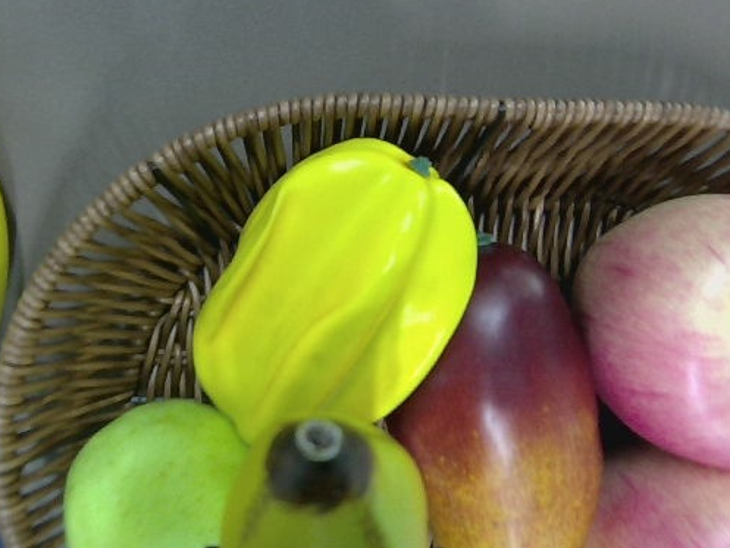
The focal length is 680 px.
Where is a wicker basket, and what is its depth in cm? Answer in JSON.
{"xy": [550, 172], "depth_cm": 23.1}
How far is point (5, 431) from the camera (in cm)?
21.1
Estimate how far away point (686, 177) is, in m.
0.228
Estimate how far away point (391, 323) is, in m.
0.181
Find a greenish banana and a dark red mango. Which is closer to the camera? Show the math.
Greenish banana: at (328, 492), depth ≈ 11.4 cm
Dark red mango: at (497, 429), depth ≈ 19.0 cm
Compare the depths: 11.4 < 19.0
Closer: greenish banana
